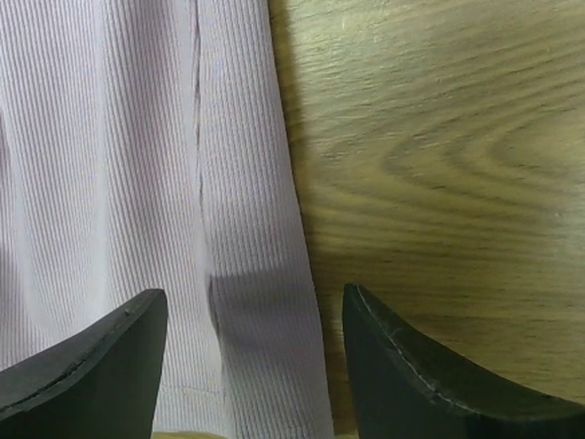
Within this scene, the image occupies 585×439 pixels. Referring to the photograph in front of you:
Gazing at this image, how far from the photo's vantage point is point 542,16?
0.385 ft

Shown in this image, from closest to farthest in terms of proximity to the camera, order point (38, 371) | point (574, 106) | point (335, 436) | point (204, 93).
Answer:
point (38, 371)
point (574, 106)
point (204, 93)
point (335, 436)

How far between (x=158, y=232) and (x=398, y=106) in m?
0.089

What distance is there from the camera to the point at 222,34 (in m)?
0.142

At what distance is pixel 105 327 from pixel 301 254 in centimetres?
6.1

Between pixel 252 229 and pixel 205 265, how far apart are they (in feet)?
0.069

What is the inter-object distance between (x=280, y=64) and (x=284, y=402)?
9.5 cm

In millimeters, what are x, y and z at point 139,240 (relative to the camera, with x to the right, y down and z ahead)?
(-52, 7, 179)

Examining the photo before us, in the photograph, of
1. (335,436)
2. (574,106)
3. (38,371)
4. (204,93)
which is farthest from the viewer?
(335,436)

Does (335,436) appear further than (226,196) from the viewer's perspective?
Yes

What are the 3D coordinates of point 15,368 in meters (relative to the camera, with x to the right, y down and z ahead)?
(-0.047, 0.025, 0.087)

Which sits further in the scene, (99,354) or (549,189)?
(549,189)

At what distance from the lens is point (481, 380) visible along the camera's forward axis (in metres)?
0.082

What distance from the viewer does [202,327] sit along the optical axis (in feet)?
0.597

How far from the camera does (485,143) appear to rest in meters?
0.129

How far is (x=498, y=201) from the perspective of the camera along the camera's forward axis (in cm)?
13.2

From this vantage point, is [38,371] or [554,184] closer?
[38,371]

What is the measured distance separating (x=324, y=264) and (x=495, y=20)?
0.253 feet

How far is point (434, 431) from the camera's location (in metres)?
0.067

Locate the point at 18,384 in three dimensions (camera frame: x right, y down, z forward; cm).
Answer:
(-4.2, 2.5, 7.9)

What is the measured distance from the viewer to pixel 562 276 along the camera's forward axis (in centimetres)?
13.2

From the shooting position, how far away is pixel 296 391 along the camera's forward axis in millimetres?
152

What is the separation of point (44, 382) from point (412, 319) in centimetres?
10.1
